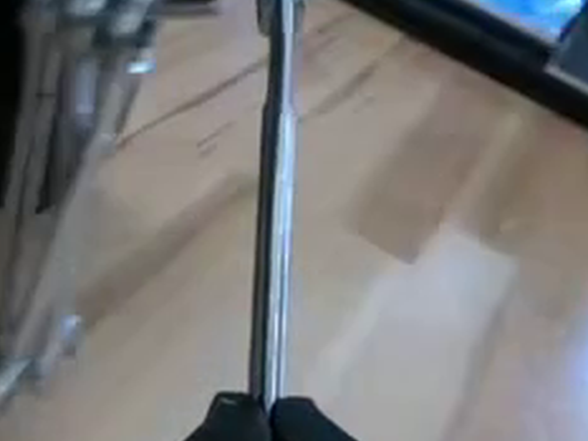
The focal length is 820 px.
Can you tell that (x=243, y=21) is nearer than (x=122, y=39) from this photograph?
No

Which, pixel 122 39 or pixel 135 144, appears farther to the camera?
pixel 135 144

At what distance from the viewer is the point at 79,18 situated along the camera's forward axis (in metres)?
0.146

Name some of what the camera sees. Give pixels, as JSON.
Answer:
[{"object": "wrench", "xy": [271, 160]}]

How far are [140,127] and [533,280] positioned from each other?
196 millimetres

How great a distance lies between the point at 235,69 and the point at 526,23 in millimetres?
306

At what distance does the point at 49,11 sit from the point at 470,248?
28.9 cm

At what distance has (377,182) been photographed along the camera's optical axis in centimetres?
41.6

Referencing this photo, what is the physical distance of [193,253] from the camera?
12.24 inches

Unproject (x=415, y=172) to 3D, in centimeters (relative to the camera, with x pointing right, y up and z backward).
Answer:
(6.0, 2.4, -44.3)

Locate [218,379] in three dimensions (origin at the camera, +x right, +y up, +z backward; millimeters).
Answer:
(-25, -52, -263)

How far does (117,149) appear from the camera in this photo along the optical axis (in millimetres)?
347

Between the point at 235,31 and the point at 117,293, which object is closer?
the point at 117,293

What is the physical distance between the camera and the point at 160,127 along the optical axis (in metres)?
0.377

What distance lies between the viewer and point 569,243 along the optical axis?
17.59 inches

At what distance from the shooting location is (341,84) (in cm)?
49.9

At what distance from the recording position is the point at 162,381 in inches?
9.92

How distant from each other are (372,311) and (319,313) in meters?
0.026
